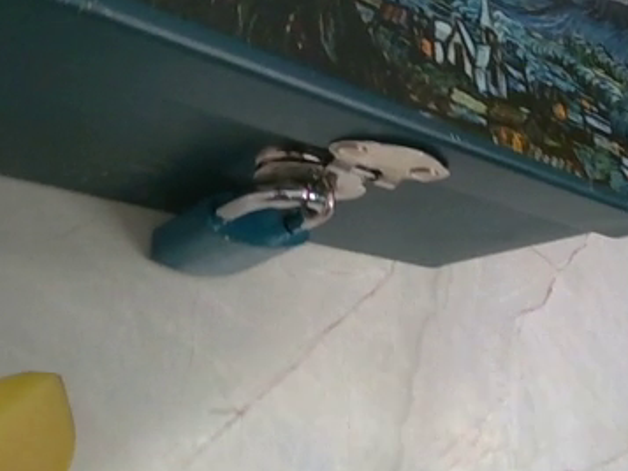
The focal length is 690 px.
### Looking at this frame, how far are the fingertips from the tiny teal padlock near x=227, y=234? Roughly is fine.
5 centimeters

